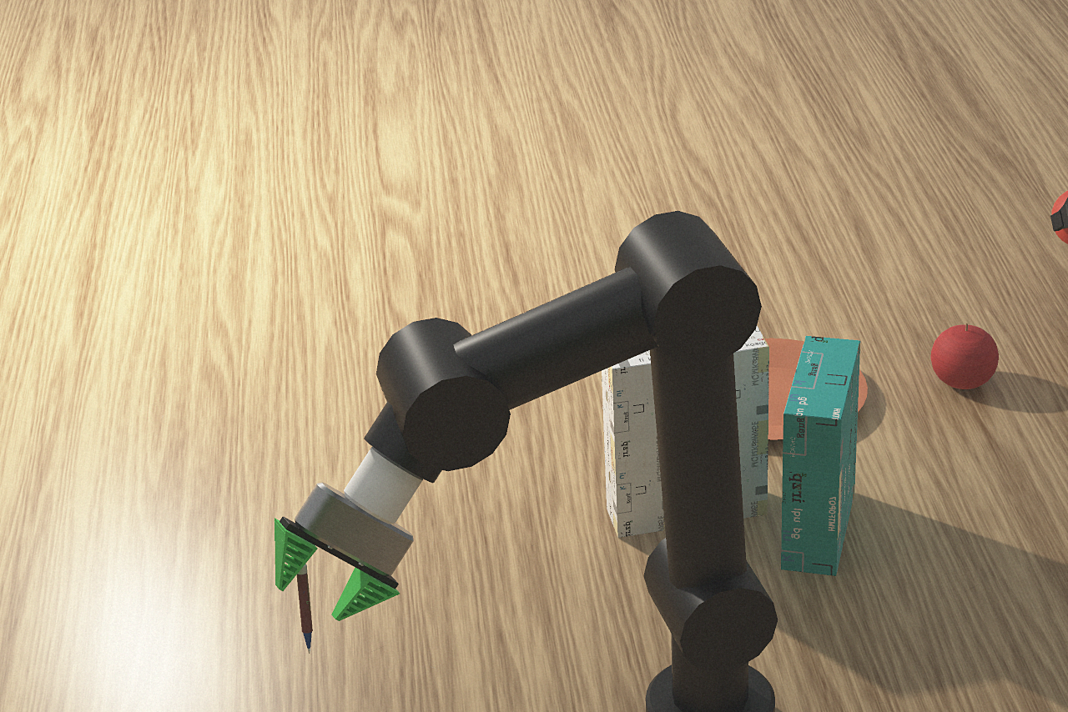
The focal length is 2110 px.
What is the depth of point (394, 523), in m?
1.87
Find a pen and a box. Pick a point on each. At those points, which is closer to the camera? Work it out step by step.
Pen: pixel (304, 605), depth ~ 184.9 cm
Box: pixel (819, 454), depth ~ 217.5 cm
Compare the depths: 184.9 < 217.5
Answer: pen
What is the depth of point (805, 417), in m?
2.15
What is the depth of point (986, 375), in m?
2.52
